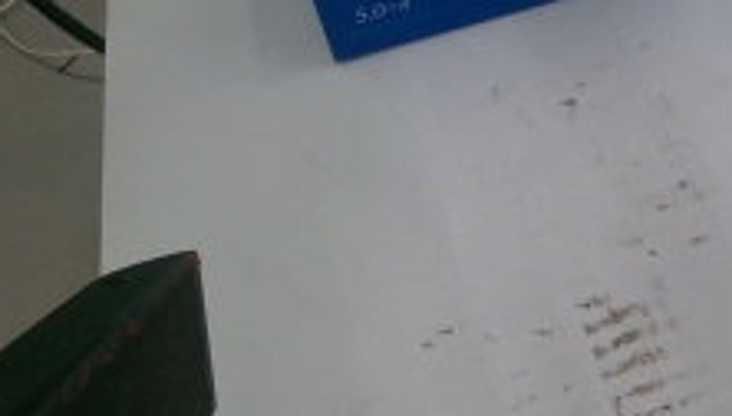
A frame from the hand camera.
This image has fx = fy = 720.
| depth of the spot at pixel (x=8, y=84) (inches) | 60.7 |
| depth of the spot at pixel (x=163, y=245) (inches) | 15.3 |
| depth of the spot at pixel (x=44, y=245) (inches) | 50.5 |
